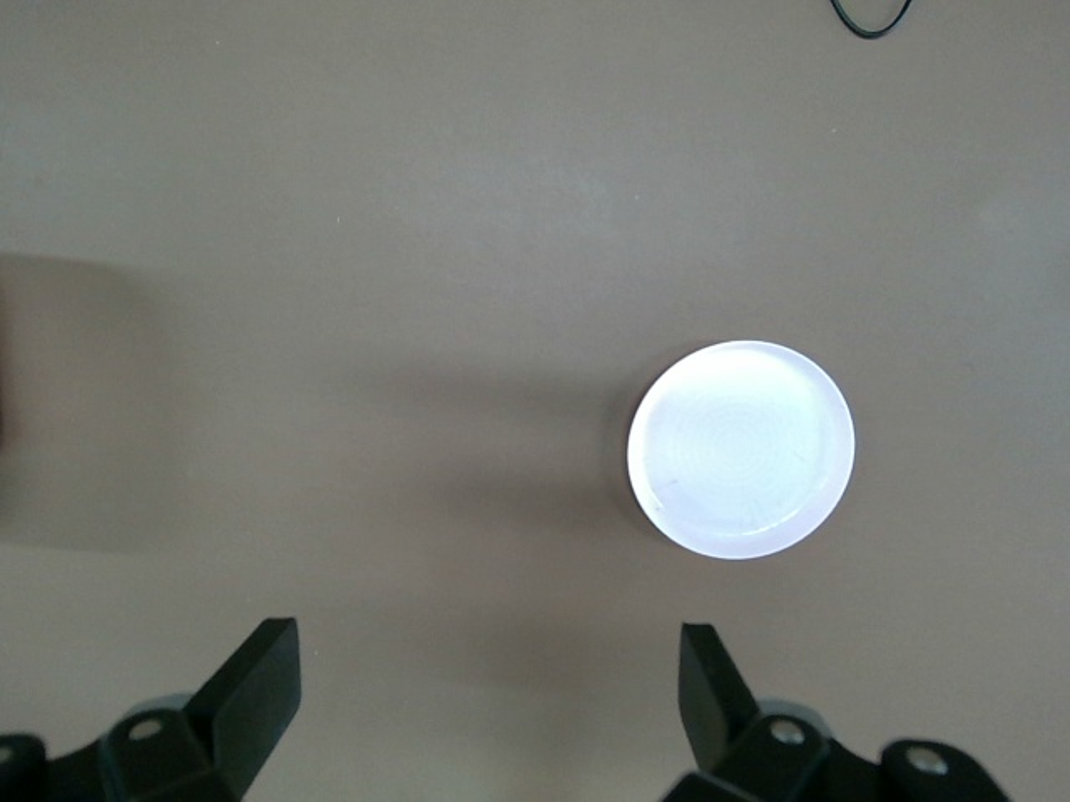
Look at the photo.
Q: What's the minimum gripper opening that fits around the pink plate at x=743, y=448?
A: It measures about 186 millimeters.
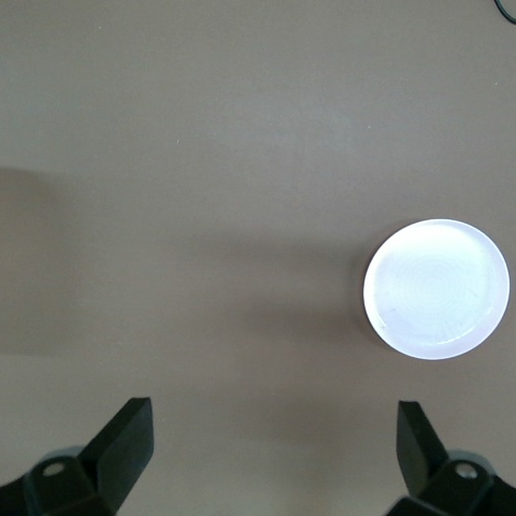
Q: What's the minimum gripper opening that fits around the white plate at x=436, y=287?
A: It measures about 186 millimeters.
